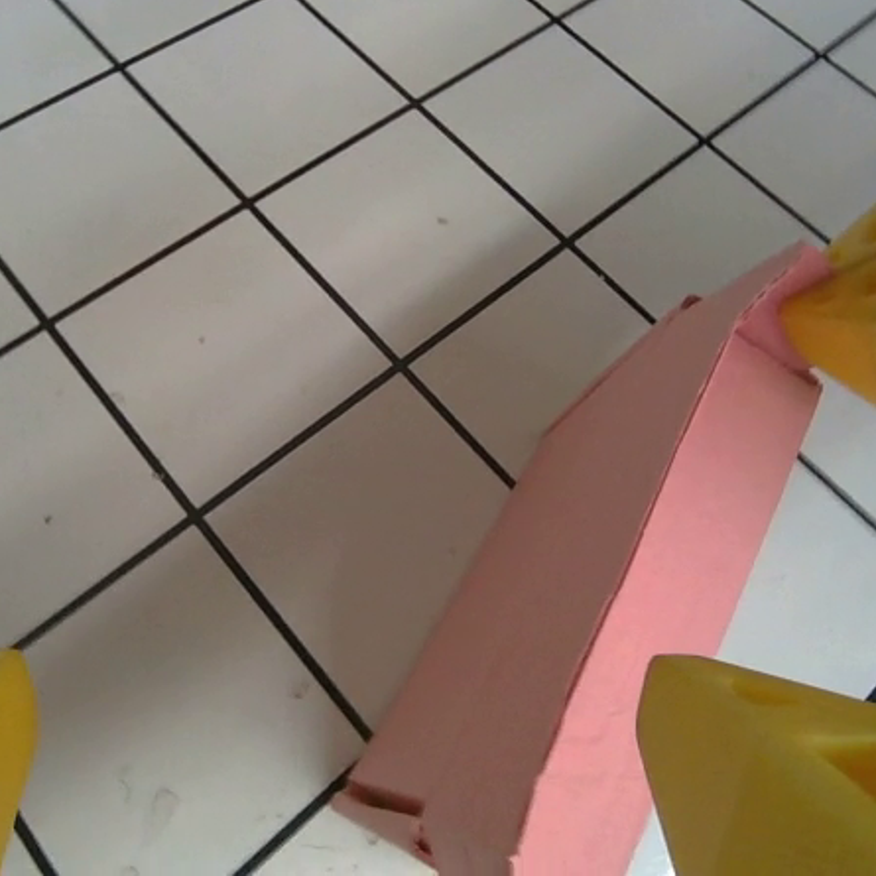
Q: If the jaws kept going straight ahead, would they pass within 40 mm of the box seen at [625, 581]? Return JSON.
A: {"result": false}
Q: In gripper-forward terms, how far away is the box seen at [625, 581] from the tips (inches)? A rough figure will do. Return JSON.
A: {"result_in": 2}
